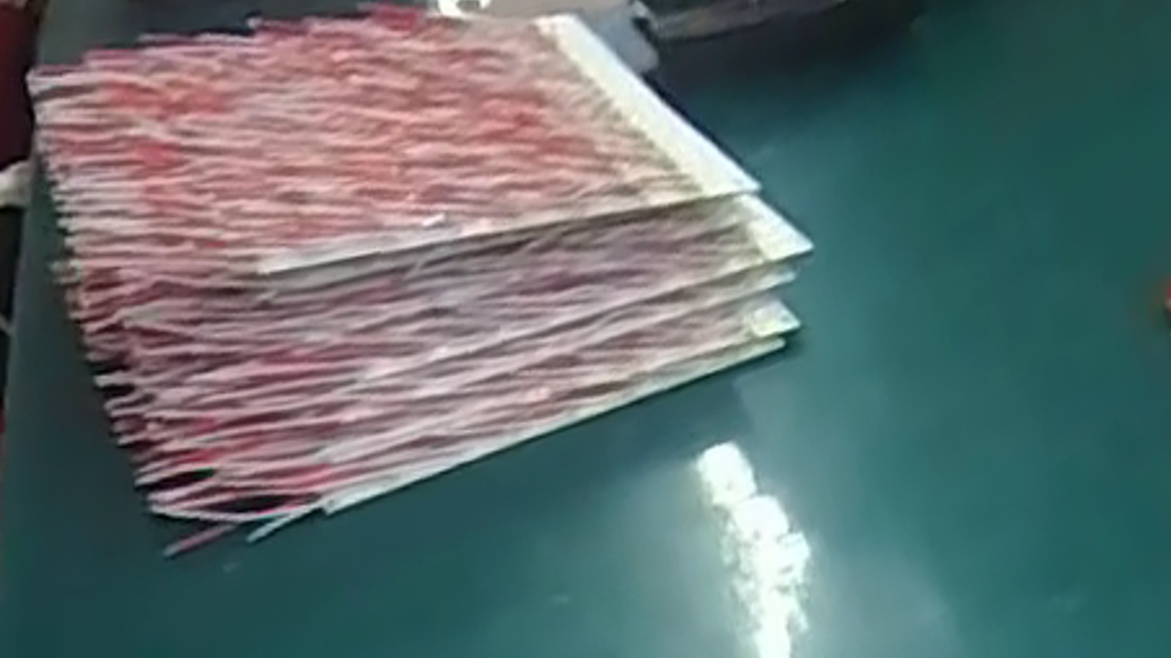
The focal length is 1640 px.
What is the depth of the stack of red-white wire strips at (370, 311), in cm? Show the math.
Opposite edges: (127, 459), (804, 237)
Actual span ~ 21.6 cm
Span in pixels = sqrt((804 - 127)**2 + (459 - 237)**2) = 712 px
Depth = focal length * actual span / span in pixels = 1640 * 21.6 / 712 = 49.8 cm
